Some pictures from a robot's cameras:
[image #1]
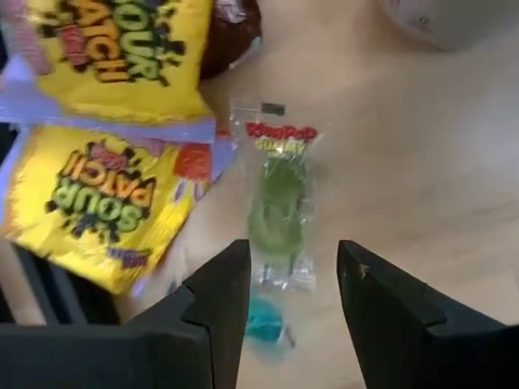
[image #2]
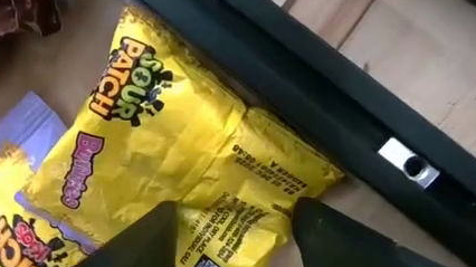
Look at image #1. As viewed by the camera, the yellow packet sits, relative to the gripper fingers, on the left.
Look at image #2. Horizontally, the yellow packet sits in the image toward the left.
